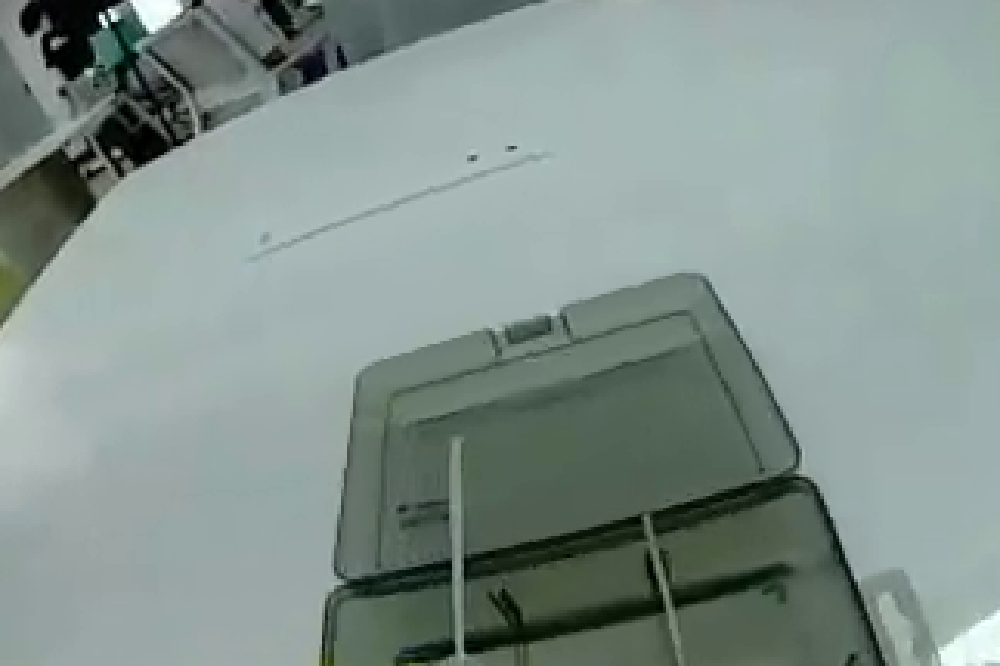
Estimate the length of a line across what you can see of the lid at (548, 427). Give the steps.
Real span ~ 16.6 cm
Edges: (345, 484), (756, 369)
Apparent span = sqrt((756 - 345)**2 + (484 - 369)**2) = 427 px
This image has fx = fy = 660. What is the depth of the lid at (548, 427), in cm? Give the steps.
Depth = focal length * real span / apparent span = 660 * 16.6 / 427 = 25.7 cm
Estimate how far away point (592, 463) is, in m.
0.242
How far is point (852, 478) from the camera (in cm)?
21.3
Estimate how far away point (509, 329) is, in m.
0.290
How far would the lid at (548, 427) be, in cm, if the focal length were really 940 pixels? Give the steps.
Depth = focal length * real span / apparent span = 940 * 16.6 / 427 = 36.5 cm
